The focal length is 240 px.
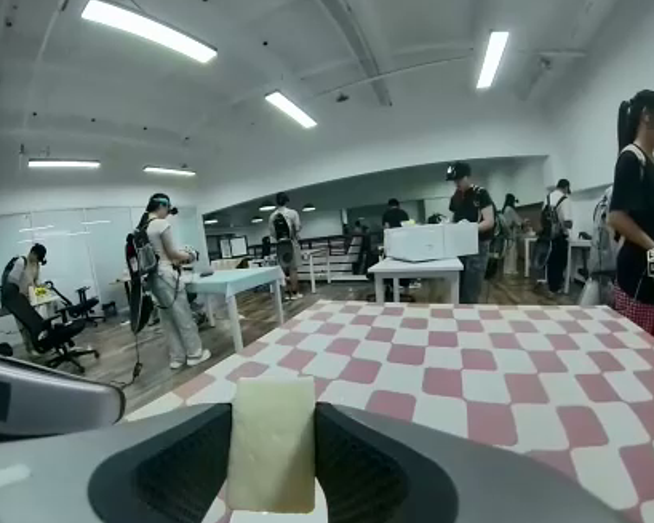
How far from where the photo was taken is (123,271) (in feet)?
13.085

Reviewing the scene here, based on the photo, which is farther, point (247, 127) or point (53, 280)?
point (247, 127)

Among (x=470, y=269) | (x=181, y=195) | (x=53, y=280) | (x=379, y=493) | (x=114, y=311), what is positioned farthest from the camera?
(x=181, y=195)

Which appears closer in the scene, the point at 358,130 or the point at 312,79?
the point at 312,79

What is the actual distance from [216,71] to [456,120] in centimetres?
384.4

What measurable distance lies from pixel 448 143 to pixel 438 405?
471.9cm

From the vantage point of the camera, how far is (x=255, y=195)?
5233 mm

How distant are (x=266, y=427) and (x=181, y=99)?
15.557 ft

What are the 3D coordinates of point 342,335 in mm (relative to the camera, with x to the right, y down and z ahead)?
(43, 180, 586)

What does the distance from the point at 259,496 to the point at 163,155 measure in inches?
259.13

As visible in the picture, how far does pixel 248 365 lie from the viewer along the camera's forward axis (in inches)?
17.66

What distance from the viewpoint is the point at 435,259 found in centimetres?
170.1

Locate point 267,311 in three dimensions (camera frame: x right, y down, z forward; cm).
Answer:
(-81.4, 68.8, 325.0)

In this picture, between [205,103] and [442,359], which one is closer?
[442,359]

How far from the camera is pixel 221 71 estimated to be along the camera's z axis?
9.270 ft

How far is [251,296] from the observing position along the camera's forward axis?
13.818ft

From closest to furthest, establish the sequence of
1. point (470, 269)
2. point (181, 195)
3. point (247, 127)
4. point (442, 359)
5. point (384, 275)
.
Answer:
point (442, 359) < point (384, 275) < point (470, 269) < point (247, 127) < point (181, 195)

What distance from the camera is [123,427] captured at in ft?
0.146

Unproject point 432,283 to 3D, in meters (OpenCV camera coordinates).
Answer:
(1.733, 0.339, 3.939)

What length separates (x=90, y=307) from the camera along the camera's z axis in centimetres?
302.1

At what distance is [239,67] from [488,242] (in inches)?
145.57

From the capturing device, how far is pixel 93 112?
2.531 meters

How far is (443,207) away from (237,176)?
451.1cm
